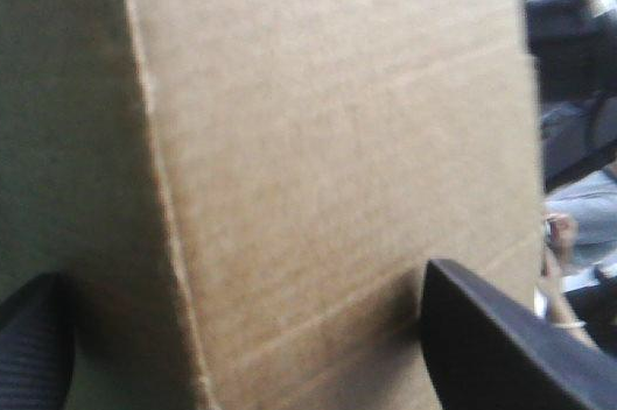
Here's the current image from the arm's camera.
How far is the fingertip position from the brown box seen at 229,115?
47 millimetres, roughly.
